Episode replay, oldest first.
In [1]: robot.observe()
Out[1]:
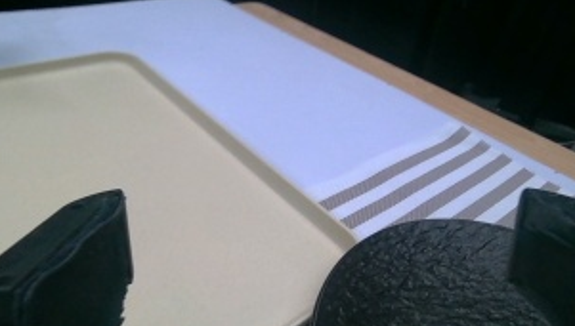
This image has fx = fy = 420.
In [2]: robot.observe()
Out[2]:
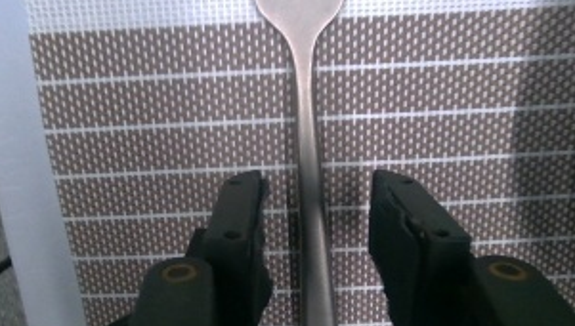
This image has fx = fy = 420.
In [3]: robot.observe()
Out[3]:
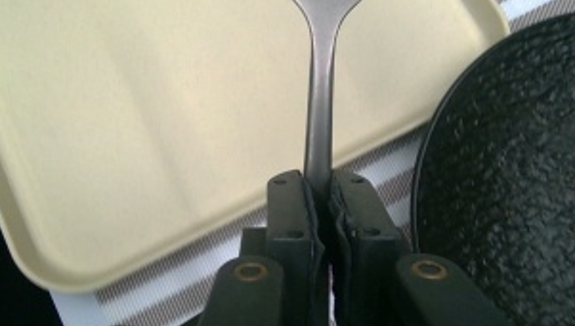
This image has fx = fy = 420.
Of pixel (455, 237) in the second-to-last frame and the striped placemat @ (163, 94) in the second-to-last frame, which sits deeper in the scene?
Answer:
The striped placemat @ (163, 94) in the second-to-last frame
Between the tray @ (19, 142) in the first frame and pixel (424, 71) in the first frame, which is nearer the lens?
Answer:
The tray @ (19, 142) in the first frame
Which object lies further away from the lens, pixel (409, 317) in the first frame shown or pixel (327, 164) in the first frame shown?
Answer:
Pixel (327, 164) in the first frame shown
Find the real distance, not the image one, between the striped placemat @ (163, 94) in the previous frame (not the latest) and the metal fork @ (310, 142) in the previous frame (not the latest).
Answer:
4.0 centimeters
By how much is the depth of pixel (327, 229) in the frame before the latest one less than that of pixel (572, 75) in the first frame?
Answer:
142.9 centimeters
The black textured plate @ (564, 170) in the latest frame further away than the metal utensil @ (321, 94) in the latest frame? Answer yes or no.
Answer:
Yes
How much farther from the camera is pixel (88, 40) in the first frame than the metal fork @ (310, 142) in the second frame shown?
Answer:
40.8 centimeters
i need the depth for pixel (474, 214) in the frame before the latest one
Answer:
11.7 centimeters
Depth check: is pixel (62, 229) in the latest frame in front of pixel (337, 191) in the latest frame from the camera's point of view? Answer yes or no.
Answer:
No
